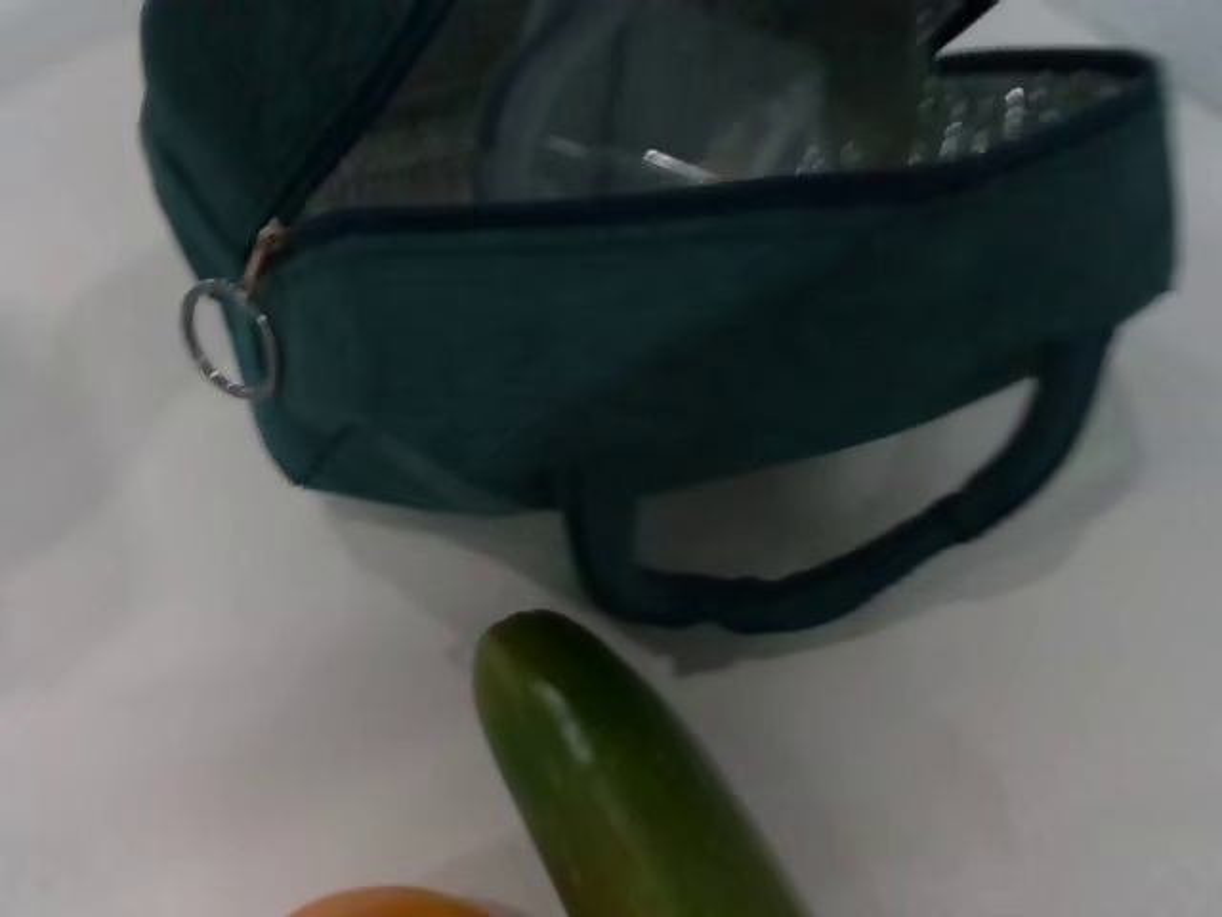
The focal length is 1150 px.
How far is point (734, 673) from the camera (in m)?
0.320
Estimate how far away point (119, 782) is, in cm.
30.9
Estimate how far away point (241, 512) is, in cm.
36.1
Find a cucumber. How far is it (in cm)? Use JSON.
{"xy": [613, 782], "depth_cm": 26.0}
